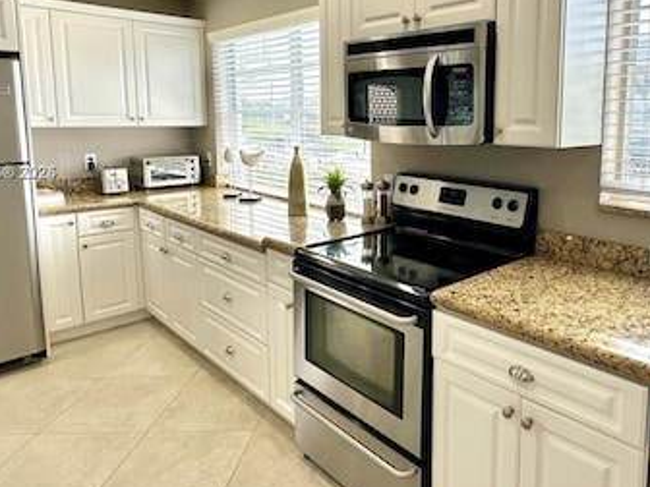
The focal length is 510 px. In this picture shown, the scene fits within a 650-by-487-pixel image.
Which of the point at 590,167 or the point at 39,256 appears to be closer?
the point at 590,167

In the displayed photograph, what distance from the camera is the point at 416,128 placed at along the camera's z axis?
1921 mm

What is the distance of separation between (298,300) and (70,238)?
203 cm

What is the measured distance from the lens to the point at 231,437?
2665 millimetres

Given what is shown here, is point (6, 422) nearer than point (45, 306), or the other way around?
point (6, 422)

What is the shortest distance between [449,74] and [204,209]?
1.96 m

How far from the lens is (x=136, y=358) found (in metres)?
3.53

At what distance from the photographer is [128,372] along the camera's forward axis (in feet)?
11.1

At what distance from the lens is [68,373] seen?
341 centimetres

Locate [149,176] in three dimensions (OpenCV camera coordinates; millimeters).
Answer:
(-1243, -534, 4112)

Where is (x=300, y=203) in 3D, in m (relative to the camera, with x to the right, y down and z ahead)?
(-0.11, -0.24, 2.98)

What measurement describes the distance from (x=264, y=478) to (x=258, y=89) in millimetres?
2462

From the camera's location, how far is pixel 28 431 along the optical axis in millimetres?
2875

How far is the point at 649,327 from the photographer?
1269mm

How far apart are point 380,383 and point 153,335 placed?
2371mm

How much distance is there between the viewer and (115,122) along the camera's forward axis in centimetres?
394

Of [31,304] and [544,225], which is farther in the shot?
[31,304]

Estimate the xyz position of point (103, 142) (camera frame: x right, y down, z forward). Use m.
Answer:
(-1.60, -0.80, 4.19)

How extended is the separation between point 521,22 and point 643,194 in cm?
76

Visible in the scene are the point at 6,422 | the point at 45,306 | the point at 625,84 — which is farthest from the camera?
the point at 45,306

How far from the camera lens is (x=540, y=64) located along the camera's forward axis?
1527mm

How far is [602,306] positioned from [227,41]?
336cm

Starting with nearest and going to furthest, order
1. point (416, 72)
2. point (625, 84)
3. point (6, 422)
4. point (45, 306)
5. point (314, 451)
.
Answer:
point (625, 84) < point (416, 72) < point (314, 451) < point (6, 422) < point (45, 306)
